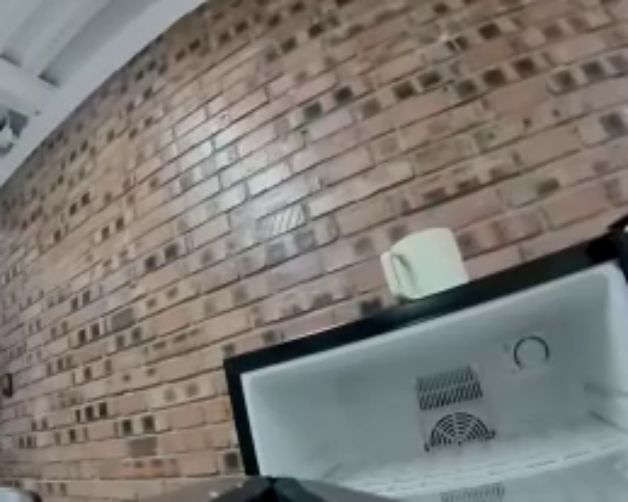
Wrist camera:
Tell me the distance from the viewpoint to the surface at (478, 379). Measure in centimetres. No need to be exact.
Maybe 46 cm.

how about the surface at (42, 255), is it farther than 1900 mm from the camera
No.

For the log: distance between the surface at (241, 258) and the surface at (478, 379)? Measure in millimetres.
Around 555 mm.

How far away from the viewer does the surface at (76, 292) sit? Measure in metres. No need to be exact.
About 1.05 m.

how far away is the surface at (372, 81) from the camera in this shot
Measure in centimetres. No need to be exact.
I'd estimate 80 cm.

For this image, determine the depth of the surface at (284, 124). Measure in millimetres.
Approximately 863 mm.

